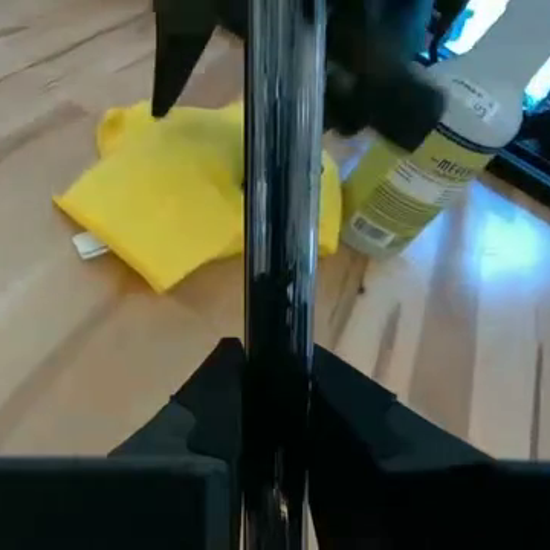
Prompt: the yellow-green label how wide
[A] 4 centimetres
[B] 6 centimetres
Response: B

Prompt: Give the depth of the yellow-green label relative to the camera.
[A] 34 centimetres
[B] 48 centimetres
[C] 24 centimetres
Response: A

